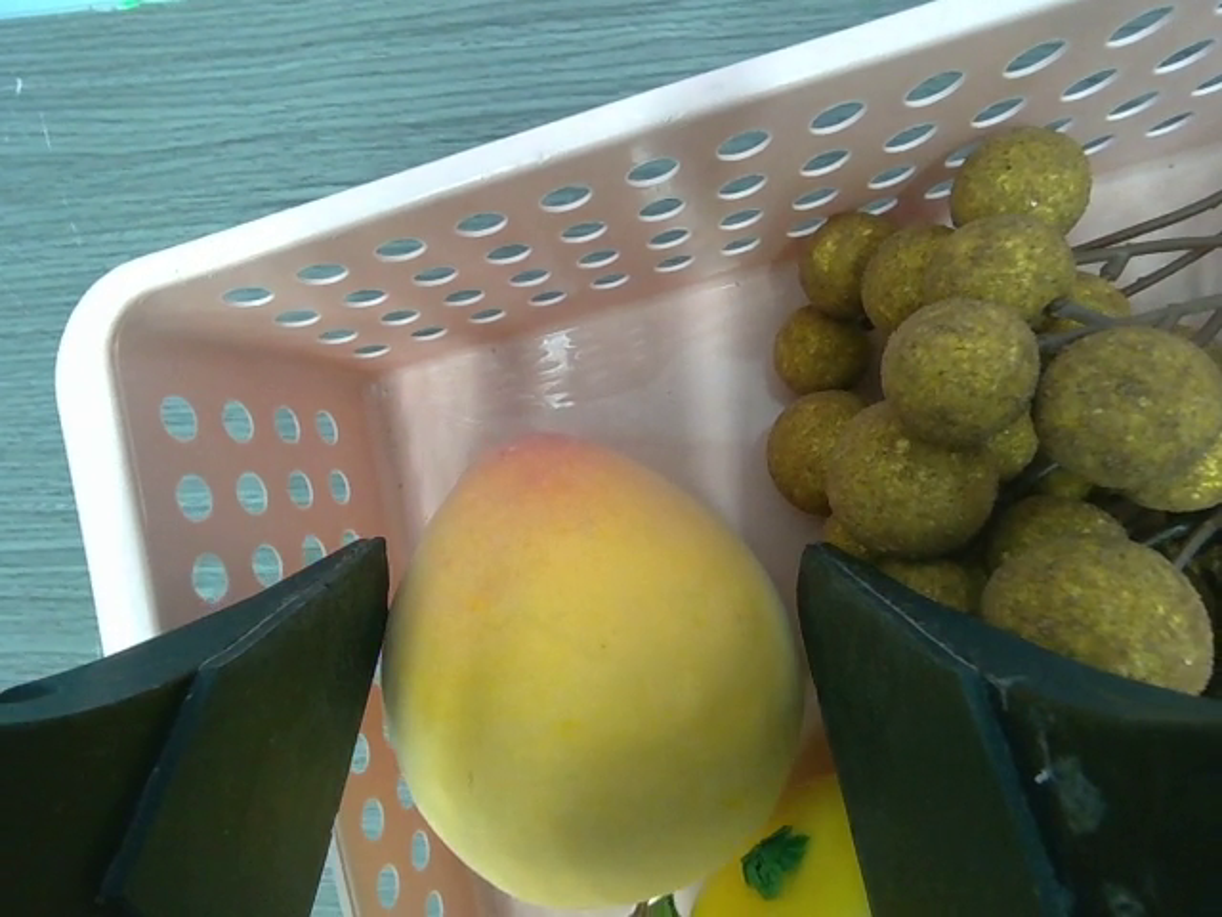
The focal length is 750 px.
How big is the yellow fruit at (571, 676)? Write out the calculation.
Physical size ≈ 7.2 cm
Endpoints: (410, 569), (772, 810)
Apparent size = √((772 - 410)² + (810 - 569)²) = 435 px
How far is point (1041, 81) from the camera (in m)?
0.12
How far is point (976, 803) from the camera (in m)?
0.08
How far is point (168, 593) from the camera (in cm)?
11.9
